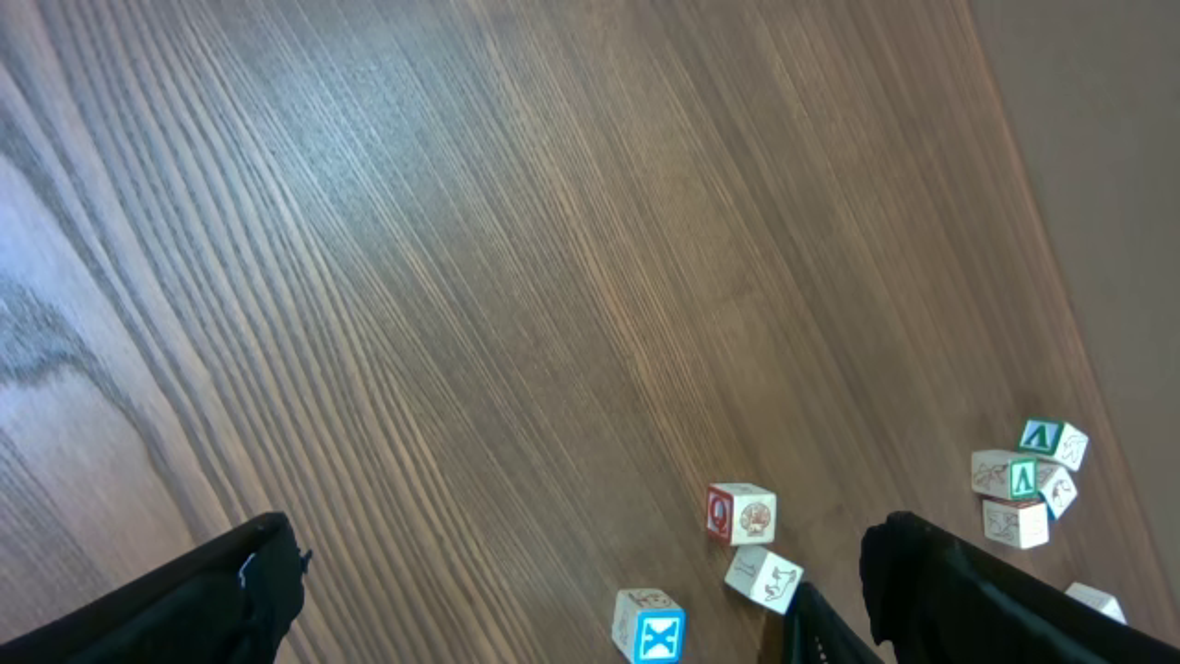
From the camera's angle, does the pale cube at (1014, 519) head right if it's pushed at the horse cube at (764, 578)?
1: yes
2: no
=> 2
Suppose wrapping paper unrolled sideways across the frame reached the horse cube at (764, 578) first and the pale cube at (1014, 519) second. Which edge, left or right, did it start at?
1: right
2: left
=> 2
